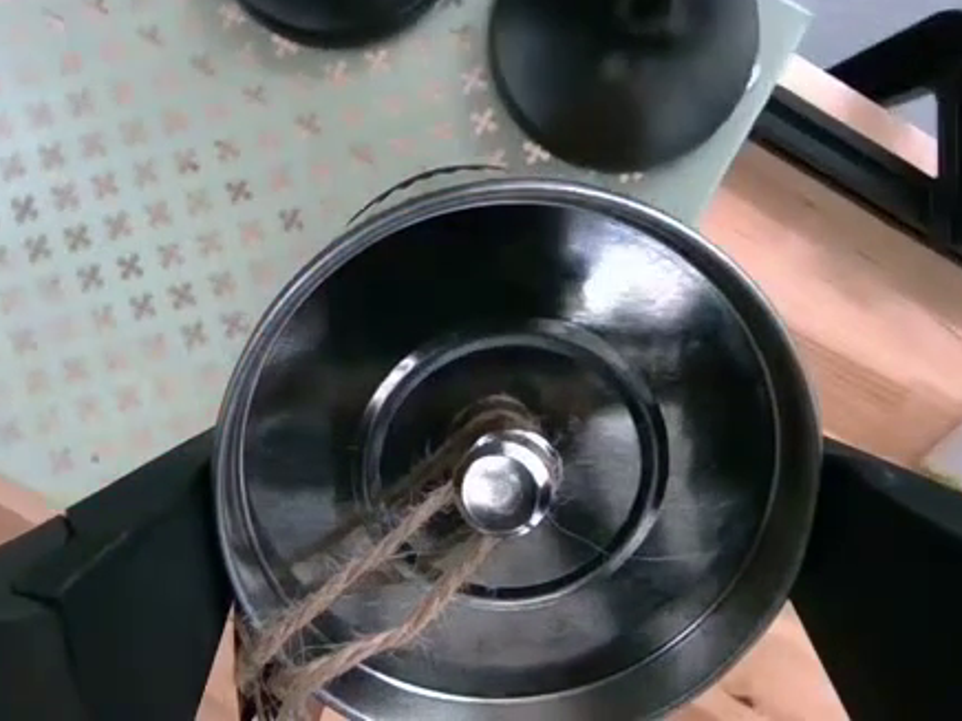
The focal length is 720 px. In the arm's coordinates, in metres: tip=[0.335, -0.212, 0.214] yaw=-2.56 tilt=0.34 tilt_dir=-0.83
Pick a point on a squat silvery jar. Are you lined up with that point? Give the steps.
Squat silvery jar: pixel (512, 477)
Going straight down, the gripper lands at: (517, 446)
Error right in the image ≈ -0.002 m
Error up in the image ≈ 0.002 m
Image right, in the arm's axes = (cos(yaw), sin(yaw)) = (cos(-2.56), sin(-2.56)) = (-0.836, -0.549)
Image up, in the arm's axes = (-sin(yaw), cos(yaw)) = (0.549, -0.836)
Move = error right × image right + error up × image up = -0.002 × (-0.836, -0.549) + 0.002 × (0.549, -0.836) = (0.003, -0.001) m
Goal = tip + move = (0.335, -0.212) + (0.003, -0.001) = (0.338, -0.213) m
Distance to move = √(0.003² + (-0.001)²) = 0.003 m
Lined up (within 0.02 m)? 0.003 < 0.02, so yes
